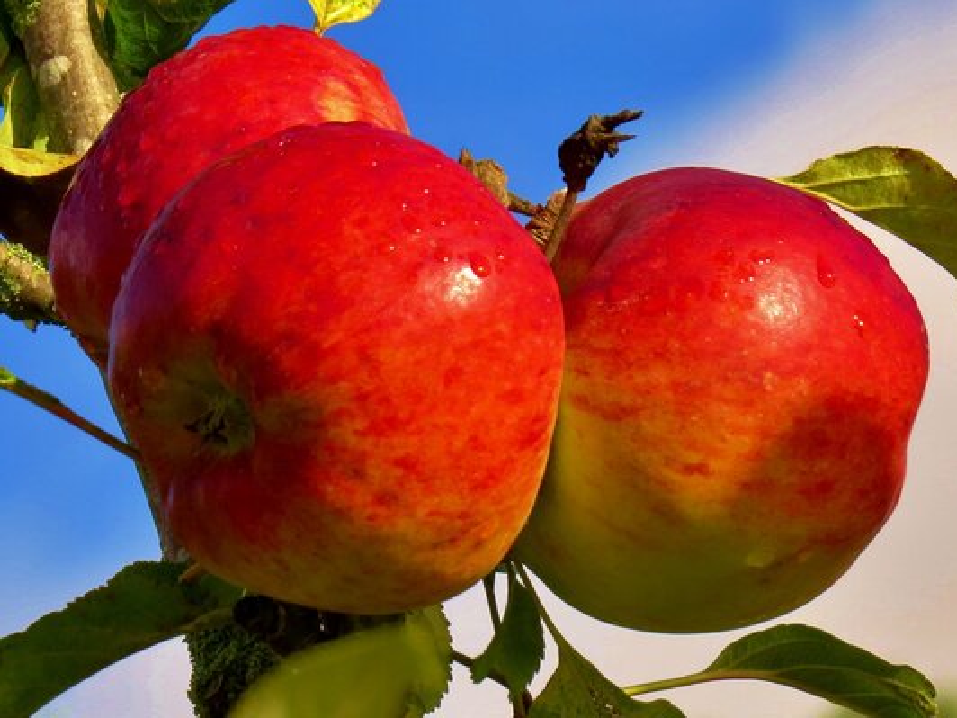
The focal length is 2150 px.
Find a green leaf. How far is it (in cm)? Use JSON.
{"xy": [954, 243], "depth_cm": 38.2}
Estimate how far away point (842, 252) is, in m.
0.34
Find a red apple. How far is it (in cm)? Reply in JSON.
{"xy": [339, 371], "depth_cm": 30.3}
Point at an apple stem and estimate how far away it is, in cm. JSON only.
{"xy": [585, 164], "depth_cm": 34.4}
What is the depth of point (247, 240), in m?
0.31
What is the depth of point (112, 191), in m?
0.34
